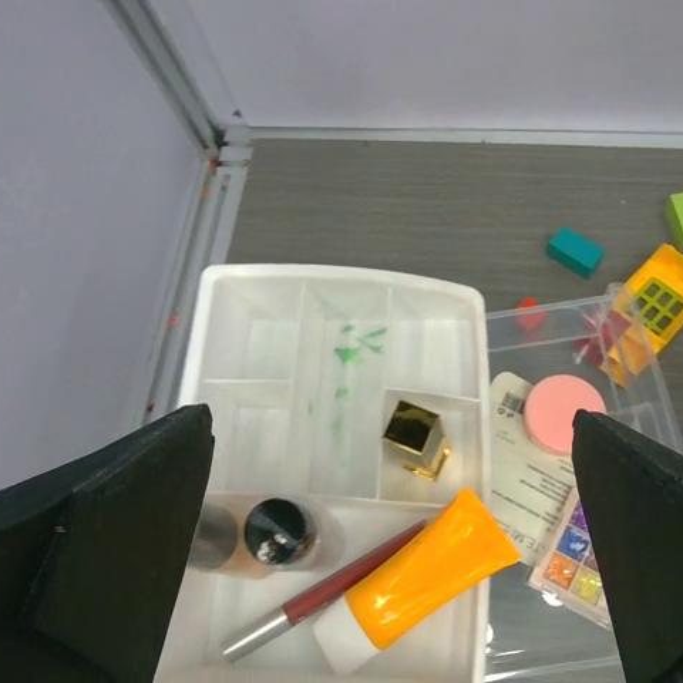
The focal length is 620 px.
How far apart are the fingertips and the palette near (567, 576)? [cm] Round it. The distance separating the palette near (567, 576) from the fingertips is 30 cm.
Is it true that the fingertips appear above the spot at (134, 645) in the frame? Yes.
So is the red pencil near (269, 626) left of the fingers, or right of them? In this image, the red pencil sits on the gripper's left.
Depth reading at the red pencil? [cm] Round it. From the viewpoint of this photo, the red pencil is 34 cm away.
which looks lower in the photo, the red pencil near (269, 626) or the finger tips In the photo, the red pencil near (269, 626) appears lower than the finger tips.
